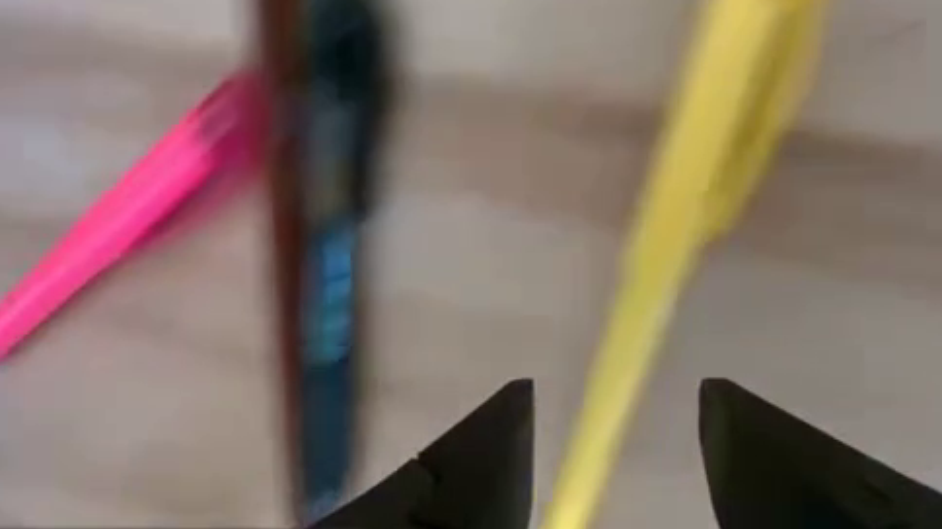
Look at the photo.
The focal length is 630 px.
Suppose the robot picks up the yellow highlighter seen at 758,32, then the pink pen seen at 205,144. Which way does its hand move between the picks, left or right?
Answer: Left
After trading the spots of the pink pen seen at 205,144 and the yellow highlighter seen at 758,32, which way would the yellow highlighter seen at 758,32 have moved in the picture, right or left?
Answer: Left
